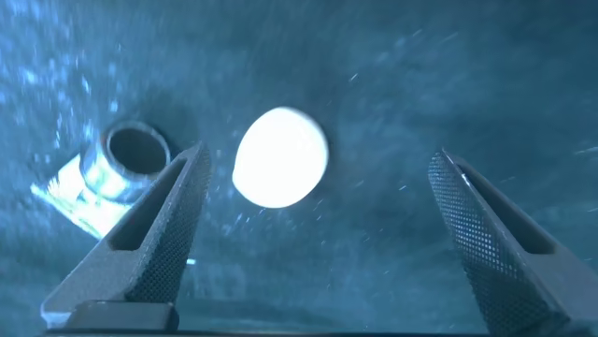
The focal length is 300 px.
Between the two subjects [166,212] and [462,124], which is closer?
[166,212]

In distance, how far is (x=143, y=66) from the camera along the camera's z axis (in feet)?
0.64

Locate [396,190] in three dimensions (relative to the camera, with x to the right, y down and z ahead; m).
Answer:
(0.072, 0.013, 0.218)

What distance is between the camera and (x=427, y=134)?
0.642 ft

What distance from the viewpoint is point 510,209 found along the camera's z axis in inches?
3.63

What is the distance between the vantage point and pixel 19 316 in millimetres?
329

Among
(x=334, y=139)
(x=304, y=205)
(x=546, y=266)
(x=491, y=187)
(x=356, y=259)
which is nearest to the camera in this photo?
(x=546, y=266)

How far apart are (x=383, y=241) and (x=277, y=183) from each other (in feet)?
0.36

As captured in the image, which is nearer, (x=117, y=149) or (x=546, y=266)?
(x=546, y=266)

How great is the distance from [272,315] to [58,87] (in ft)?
0.85

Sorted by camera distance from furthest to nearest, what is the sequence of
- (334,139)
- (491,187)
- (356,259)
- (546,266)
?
(356,259), (334,139), (491,187), (546,266)

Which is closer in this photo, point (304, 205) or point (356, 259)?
point (304, 205)

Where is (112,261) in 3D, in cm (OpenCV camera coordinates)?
(-4.6, 2.2, 7.5)

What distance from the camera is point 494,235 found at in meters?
0.09

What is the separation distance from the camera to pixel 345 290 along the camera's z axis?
272 millimetres

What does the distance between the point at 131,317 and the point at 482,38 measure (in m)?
0.20

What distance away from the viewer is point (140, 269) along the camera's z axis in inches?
2.91

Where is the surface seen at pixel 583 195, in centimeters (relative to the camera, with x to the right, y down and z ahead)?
(19.4, 1.6, 20.3)

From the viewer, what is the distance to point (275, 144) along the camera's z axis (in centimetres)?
17.6

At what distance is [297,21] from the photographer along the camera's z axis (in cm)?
17.2

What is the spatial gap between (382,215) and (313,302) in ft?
0.38

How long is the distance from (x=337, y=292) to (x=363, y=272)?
3.4 centimetres

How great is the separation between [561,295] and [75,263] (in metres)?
0.36
